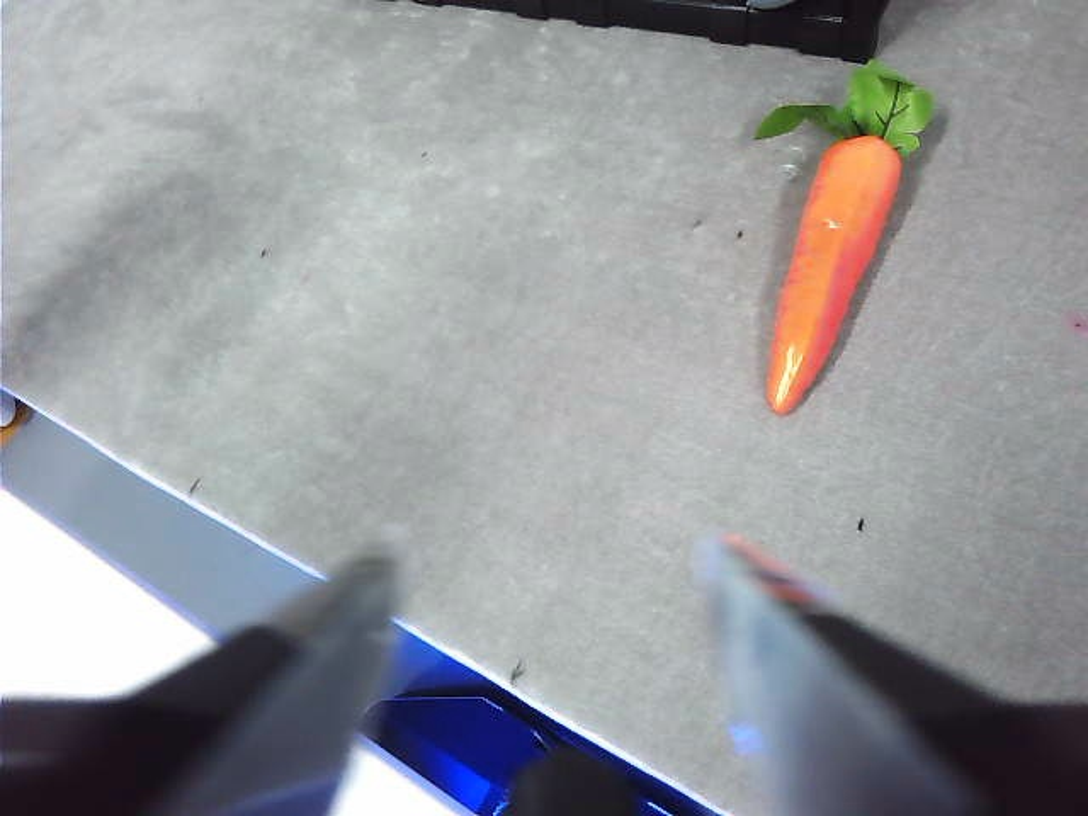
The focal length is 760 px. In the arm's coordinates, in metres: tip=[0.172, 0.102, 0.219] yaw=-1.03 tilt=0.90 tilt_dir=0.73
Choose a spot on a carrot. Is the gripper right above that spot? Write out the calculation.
Carrot: pixel (886, 111)
Going straight down, the gripper lands at: (672, 714)
Error right in the picture ≈ 0.125 m
Error up in the picture ≈ 0.267 m
Picture right, in the arm's axes = (cos(yaw), sin(yaw)) = (cos(-1.03), sin(-1.03)) = (0.515, -0.857)
Picture up, in the arm's axes = (-sin(yaw), cos(yaw)) = (0.857, 0.515)
Move = error right * picture right + error up * picture up = 0.125 * (0.515, -0.857) + 0.267 * (0.857, 0.515) = (0.293, 0.030) m
Goal = tip + move = (0.172, 0.102) + (0.293, 0.030) = (0.465, 0.132) m
Length of the move = sqrt(0.293^2 + 0.030^2) = 0.295 m
Lined up (within 0.02 m)? 0.295 >= 0.02, so no
